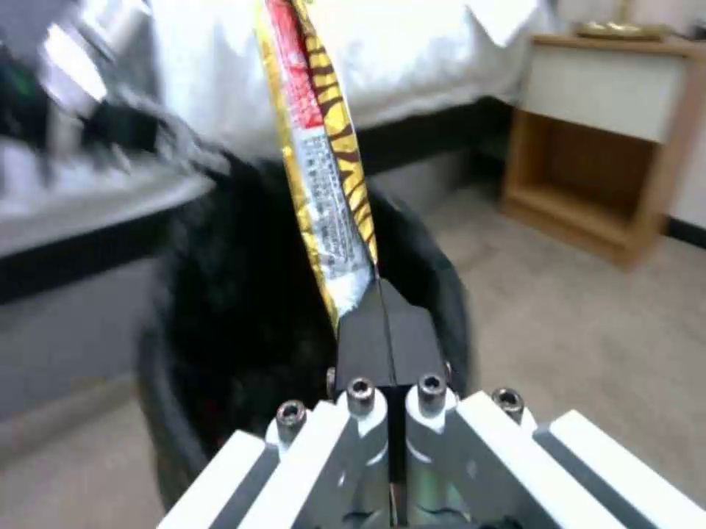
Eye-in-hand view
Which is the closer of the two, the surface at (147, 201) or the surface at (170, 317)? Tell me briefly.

Going with the surface at (170, 317).

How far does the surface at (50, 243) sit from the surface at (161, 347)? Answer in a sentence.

It's about 42.7 cm.

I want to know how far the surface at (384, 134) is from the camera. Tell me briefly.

About 91.2 cm from the camera.

